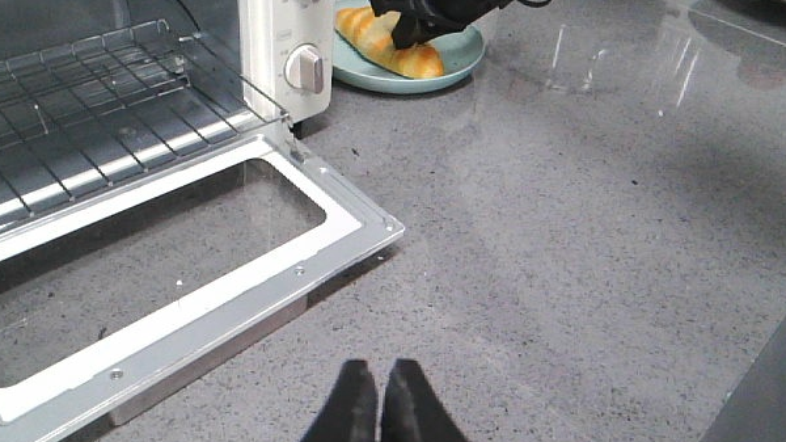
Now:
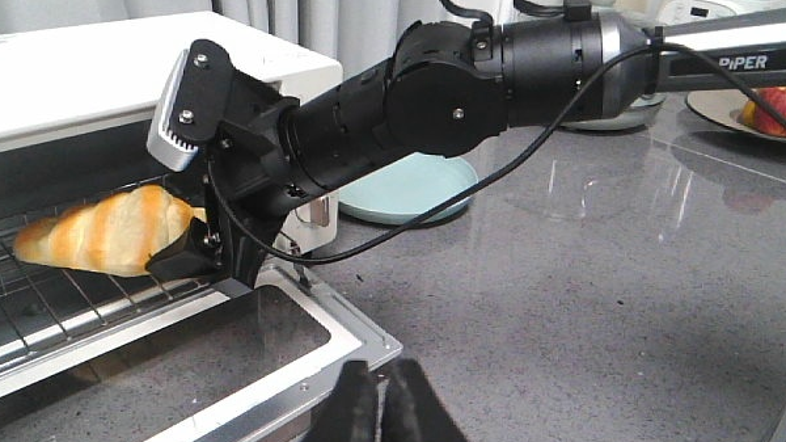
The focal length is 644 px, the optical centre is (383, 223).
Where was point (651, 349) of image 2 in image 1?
[666, 232]
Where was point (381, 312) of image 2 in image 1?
[380, 190]
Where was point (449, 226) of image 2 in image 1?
[452, 96]
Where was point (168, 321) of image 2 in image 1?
[144, 197]
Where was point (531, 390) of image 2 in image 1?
[539, 274]
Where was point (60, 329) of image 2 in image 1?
[21, 204]
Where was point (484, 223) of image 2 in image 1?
[489, 94]
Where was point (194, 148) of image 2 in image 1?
moved
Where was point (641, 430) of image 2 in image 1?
[654, 317]
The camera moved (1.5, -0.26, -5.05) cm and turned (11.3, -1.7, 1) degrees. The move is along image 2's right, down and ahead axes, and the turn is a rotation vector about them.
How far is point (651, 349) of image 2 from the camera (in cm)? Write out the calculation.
In image 1: (666, 232)
Lens distortion: small
Corrected for the turn = (666, 232) rotated by (-11.3, 1.7, -1) degrees = (697, 357)
Shift in x = 697 - 651 = 46 px
Pixels from centre = 697 - 383 = 314 px
Depth = (focal length * move right - pixels from centre * move ahead) / shift = (644 * 1.5 - 314 * (-5.05)) / 46 = (966 - (-1585.7)) / 46 = 2551.7 / 46 = 55.5 cm
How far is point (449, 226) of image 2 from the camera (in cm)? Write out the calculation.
In image 1: (452, 96)
Lens distortion: small
Corrected for the turn = (452, 96) rotated by (-11.3, 1.7, -1) degrees = (469, 223)
Shift in x = 469 - 449 = 20 px
Pixels from centre = 469 - 383 = 86 px
Depth = (focal length * move right - pixels from centre * move ahead) / shift = (644 * 1.5 - 86 * (-5.05)) / 20 = (966 - (-434.3)) / 20 = 1400.3 / 20 = 70.0 cm
